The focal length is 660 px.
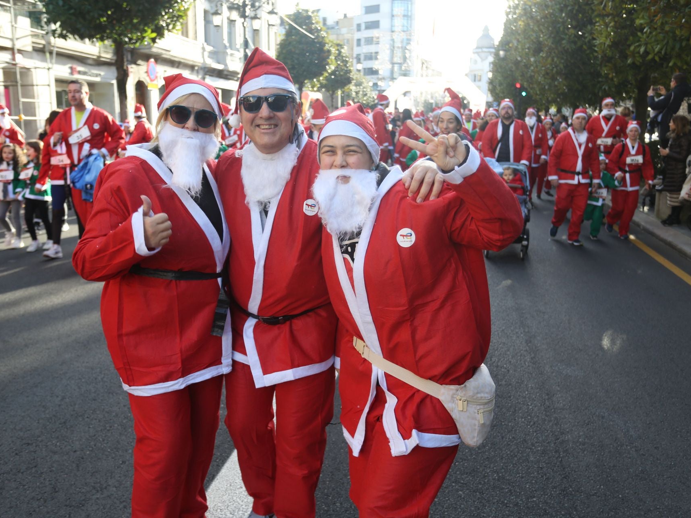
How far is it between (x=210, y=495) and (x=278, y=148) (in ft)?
5.81

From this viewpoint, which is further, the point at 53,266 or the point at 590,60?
the point at 590,60

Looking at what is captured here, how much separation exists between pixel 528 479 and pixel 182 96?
8.28ft

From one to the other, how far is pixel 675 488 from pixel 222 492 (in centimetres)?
228

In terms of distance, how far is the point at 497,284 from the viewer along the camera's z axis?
25.7 feet

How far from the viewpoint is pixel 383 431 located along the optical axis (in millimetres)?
2348

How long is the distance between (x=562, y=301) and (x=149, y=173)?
541 centimetres

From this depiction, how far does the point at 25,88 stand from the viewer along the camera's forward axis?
2054cm

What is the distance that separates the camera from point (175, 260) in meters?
2.57

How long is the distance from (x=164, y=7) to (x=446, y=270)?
584 inches

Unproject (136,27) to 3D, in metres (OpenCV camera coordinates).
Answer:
(-4.81, -5.32, 15.13)

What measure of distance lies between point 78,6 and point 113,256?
554 inches

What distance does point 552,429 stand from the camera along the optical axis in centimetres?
399

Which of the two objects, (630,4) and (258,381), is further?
(630,4)

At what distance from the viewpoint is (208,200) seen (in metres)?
2.73

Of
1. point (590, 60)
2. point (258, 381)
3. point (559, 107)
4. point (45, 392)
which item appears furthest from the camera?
point (559, 107)

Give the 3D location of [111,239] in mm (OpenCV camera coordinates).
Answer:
(-859, -72, 2413)

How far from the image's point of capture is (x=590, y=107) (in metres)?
28.6

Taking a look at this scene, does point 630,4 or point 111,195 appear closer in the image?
point 111,195

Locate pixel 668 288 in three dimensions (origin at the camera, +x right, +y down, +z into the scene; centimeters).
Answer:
(372, 34, 761)

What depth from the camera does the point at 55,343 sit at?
5460 mm

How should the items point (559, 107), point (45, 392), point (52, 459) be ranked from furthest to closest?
point (559, 107) → point (45, 392) → point (52, 459)

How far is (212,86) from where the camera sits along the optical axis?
2.83 metres
